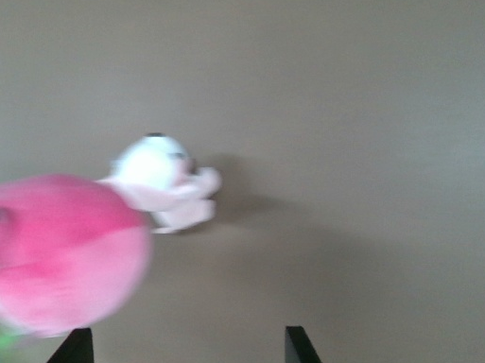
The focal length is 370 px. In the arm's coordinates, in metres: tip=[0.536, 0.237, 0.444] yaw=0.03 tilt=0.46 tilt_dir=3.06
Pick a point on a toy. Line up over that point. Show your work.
Toy: pixel (51, 250)
Where the gripper would land: (332, 223)
Gap right in the image ≈ -0.131 m
Gap up in the image ≈ 0.022 m (measured parallel to the ground, though from here the point appears below the landing spot)
Image right, in the arm's axes = (cos(yaw), sin(yaw)) = (cos(0.03), sin(0.03)) = (1.000, 0.030)
Image up, in the arm's axes = (-sin(yaw), cos(yaw)) = (-0.030, 1.000)
Move = gap right · image right + gap up · image up = -0.131 · (1.000, 0.030) + 0.022 · (-0.030, 1.000) = (-0.132, 0.018) m
Goal = tip + move = (0.536, 0.237) + (-0.132, 0.018) = (0.404, 0.255) m
Length of the move = √((-0.132)² + 0.018²) = 0.133 m
Lined up before moving (within 0.02 m)? 0.133 ≥ 0.02, so no
